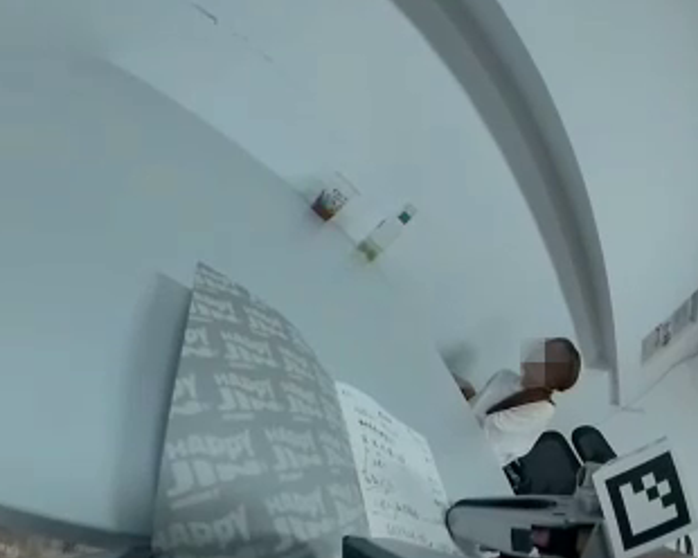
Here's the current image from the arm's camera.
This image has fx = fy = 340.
Is the point at (368, 307) nearer to the point the photo was taken from than the point at (289, 156)? (yes/no)
Yes.
What's the range from the camera to the point at (518, 151)?
~46.7in.
The point at (271, 102) is how far from the camera?
~34.8in.
Is the point at (100, 138) in excess of 5in from the lens? (yes/no)
Yes.
Please tell me the depth of the point at (345, 147) as seen from the camera.
~39.9in.
Depth to the point at (372, 253), please.
~41.7in.
